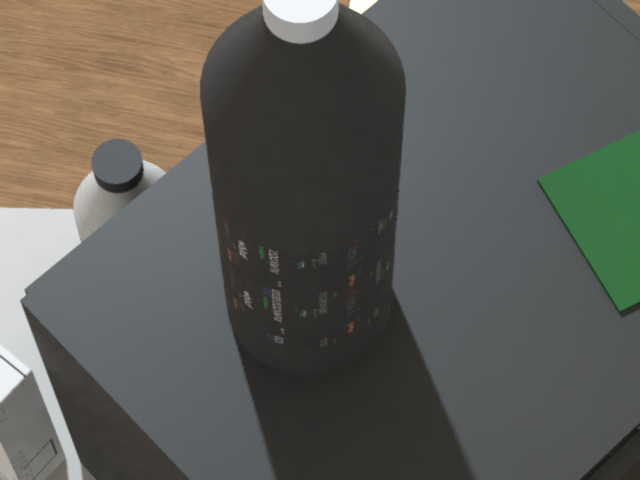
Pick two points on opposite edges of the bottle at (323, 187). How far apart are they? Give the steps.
Physical span ≈ 8.5 cm
Edge pixels: (211, 187), (399, 187)
Span in the image = 399 - 211 = 188 px
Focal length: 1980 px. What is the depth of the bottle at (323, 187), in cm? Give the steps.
Depth = focal length * physical span / span in the image = 1980 * 8.5 / 188 = 89.5 cm
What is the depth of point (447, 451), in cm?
101.9
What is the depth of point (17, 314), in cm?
135.3
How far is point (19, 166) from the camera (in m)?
2.315
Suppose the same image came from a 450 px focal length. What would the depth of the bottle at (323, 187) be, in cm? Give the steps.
Depth = focal length * physical span / span in the image = 450 * 8.5 / 188 = 20.3 cm
